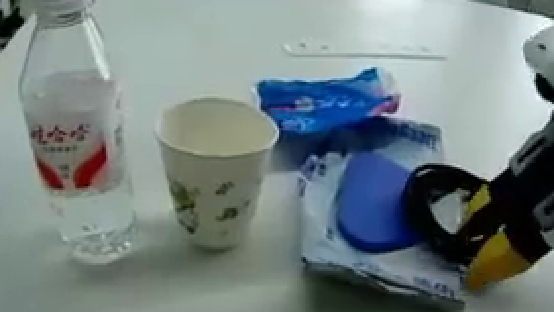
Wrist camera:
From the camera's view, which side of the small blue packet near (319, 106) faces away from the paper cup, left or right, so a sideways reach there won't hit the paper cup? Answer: right
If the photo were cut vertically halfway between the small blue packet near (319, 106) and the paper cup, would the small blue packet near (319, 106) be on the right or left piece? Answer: right
